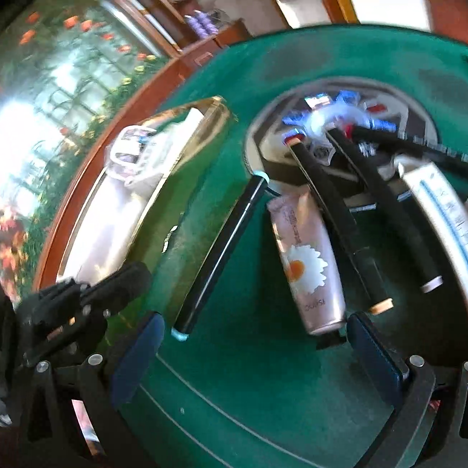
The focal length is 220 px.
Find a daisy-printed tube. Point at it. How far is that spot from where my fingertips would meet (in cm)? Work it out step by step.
Where the fingertips would meet: pixel (256, 309), depth ≈ 12.9 cm
Daisy-printed tube: pixel (309, 264), depth ≈ 12.5 cm
Ahead = object depth - fingertip depth = 12.5 - 12.9 = -0.4 cm
Right of the fingertips ≈ 3.0 cm
Down from the fingertips ≈ -2.7 cm
Straight-line distance = √(ahead² + right² + down²) = √((-0.4)² + 3.0² + (-2.7)²) = 4.1 cm
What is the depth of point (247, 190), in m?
0.169
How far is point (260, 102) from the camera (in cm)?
23.6
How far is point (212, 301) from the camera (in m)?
0.165
